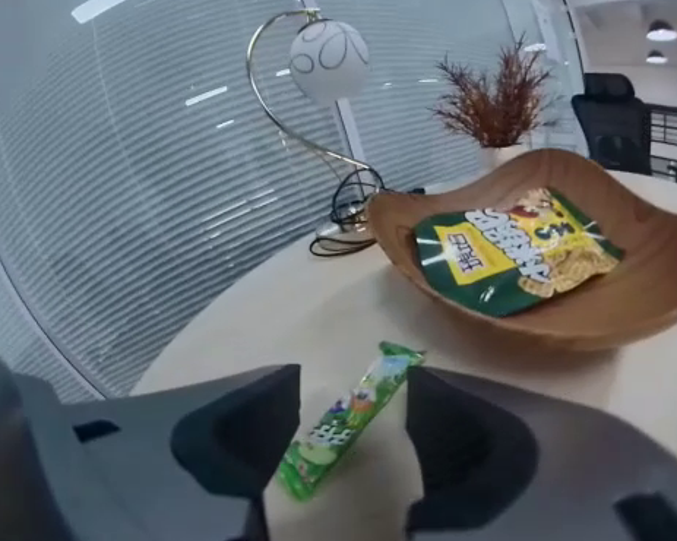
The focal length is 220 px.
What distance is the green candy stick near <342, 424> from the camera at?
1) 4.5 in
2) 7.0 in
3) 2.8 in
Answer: 1)
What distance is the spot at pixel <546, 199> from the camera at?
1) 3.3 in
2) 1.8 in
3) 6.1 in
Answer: 3)
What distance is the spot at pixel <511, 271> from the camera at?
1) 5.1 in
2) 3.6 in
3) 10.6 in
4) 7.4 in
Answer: 1)
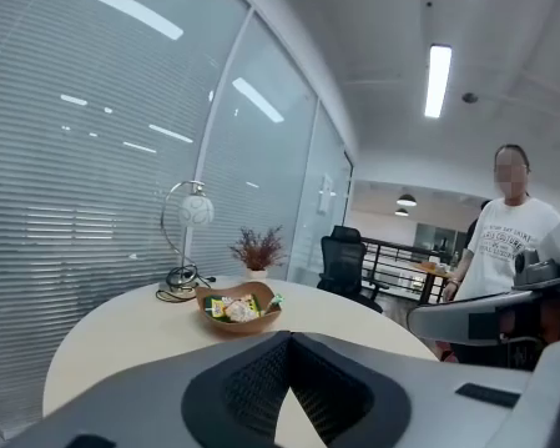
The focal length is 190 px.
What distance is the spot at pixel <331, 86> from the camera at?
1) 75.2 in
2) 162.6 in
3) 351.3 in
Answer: 1)
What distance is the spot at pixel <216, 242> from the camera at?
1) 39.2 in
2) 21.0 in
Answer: 1)
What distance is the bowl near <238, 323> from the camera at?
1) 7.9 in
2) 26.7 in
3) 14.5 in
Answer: 3)
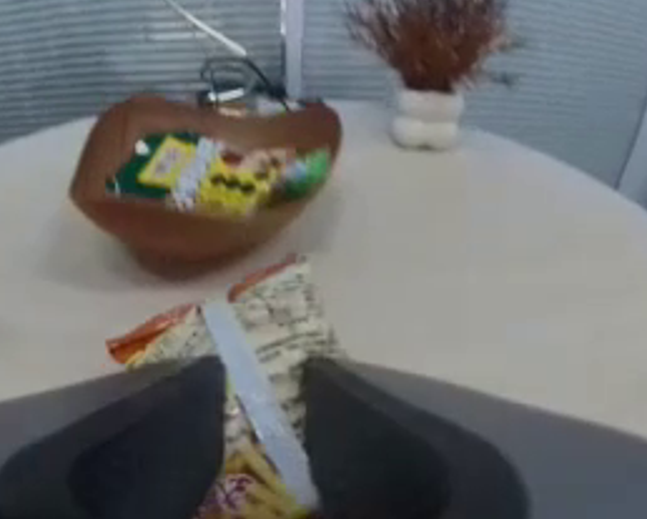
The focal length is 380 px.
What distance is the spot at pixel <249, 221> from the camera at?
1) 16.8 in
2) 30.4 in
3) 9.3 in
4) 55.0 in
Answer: 3)
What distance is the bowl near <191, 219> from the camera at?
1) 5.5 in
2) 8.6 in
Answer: 2)
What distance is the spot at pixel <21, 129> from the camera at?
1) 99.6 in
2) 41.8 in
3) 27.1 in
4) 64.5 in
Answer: 3)
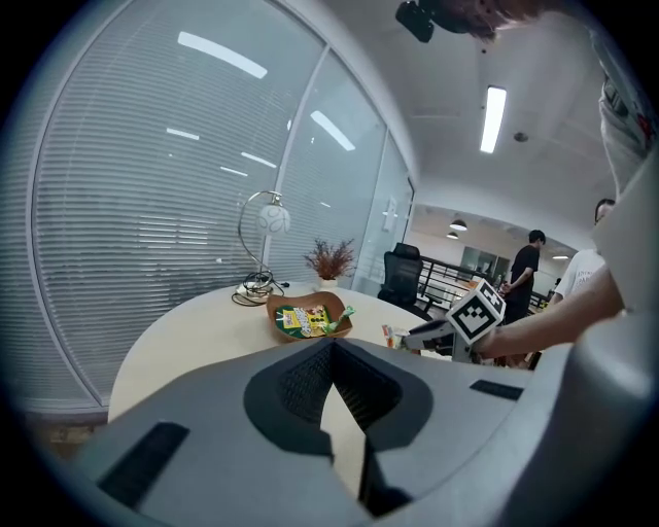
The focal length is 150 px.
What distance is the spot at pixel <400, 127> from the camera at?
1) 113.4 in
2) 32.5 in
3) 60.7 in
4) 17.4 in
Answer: 3)
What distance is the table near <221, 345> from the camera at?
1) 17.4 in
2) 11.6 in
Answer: 2)
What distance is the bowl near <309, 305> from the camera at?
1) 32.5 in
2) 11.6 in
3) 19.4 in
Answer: 3)
